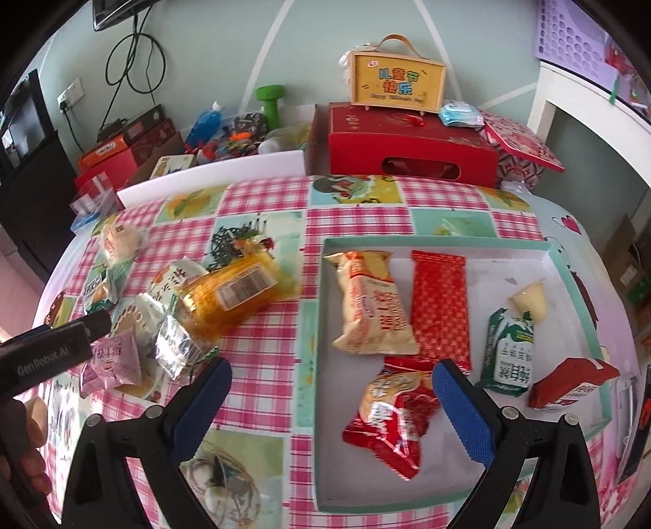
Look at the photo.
Operator: Please verify whether the lens is less than 4 in from the point at (386, 467).
Robot: No.
Operator: Depth reading at the point at (258, 302)?
Robot: 8.4 in.
Operator: What's the 3D distance the point at (202, 258) to the point at (386, 467)?
Robot: Around 11.2 in, point to point.
